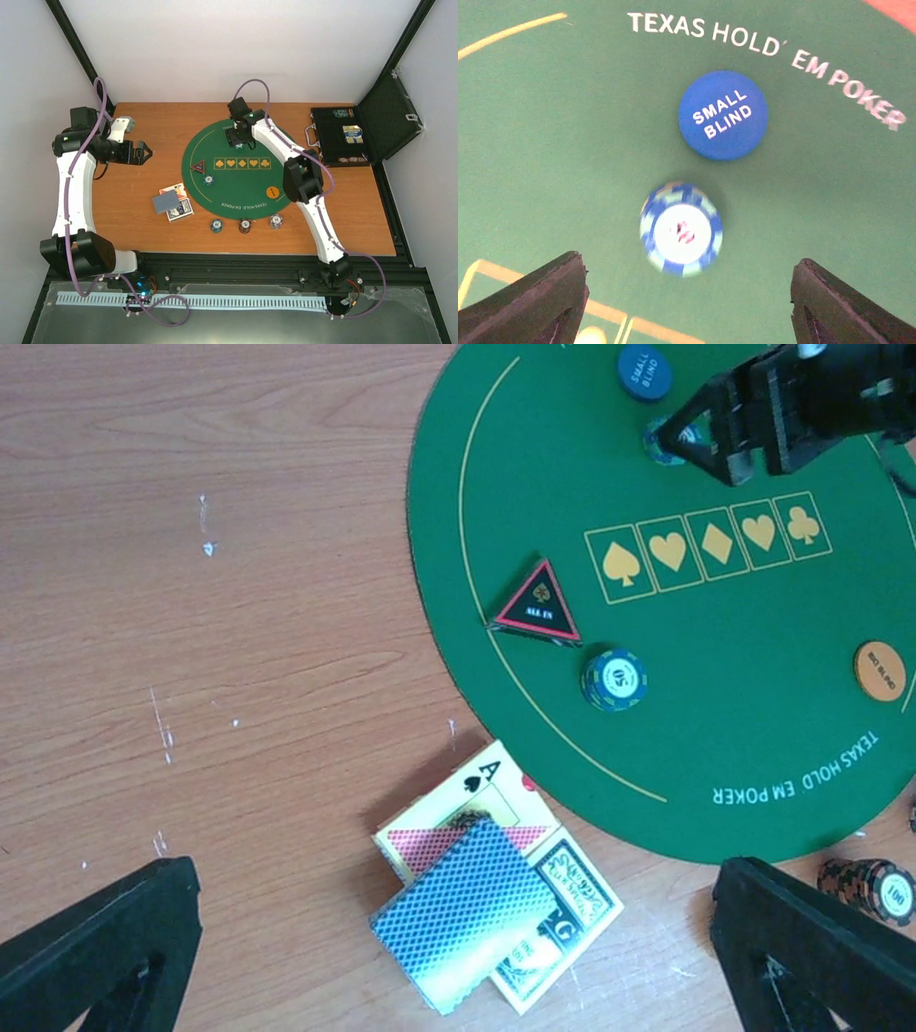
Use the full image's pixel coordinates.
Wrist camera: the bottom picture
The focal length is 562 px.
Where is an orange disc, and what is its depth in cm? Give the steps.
Location: (881, 669)
Edge pixels: (881, 642), (881, 701)
Apparent size = 701 - 642 = 59 px
True size ≈ 4.9 cm
Distance from the camera = focal length × true size / apparent size = 562 × 4.9 / 59 = 46.7 cm
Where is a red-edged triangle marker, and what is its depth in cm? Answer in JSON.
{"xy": [543, 605], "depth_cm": 37.2}
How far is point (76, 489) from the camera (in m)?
0.32
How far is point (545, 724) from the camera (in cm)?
36.8
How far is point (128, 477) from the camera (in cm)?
33.0
